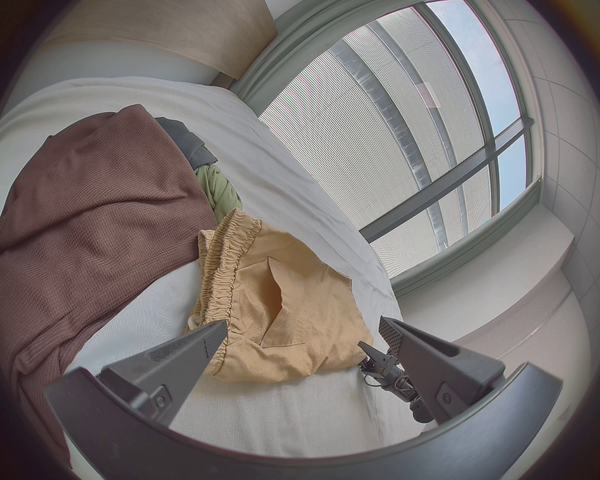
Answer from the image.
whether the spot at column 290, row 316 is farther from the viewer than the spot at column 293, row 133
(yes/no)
No

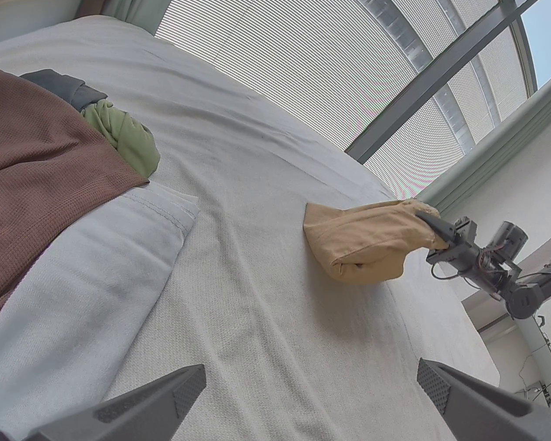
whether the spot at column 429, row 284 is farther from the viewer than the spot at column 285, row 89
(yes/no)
No

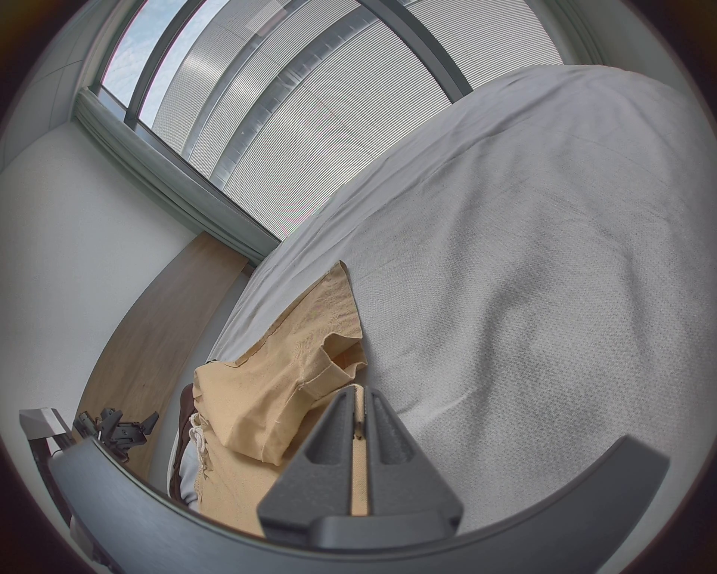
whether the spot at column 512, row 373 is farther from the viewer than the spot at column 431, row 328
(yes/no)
No

